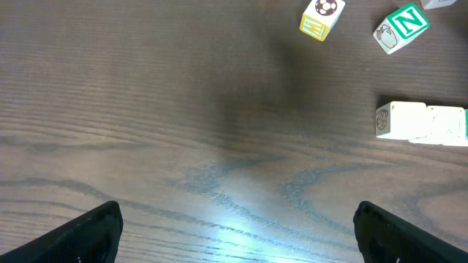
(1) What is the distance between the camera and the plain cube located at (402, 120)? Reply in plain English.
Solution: Seen from the camera, the plain cube located at (402, 120) lies at a depth of 8.2 inches.
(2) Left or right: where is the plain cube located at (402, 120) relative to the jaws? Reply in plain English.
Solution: Relative to my fingers, the plain cube located at (402, 120) is on my right.
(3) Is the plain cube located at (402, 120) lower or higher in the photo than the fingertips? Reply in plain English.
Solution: In the photo, the plain cube located at (402, 120) appears higher than the fingertips.
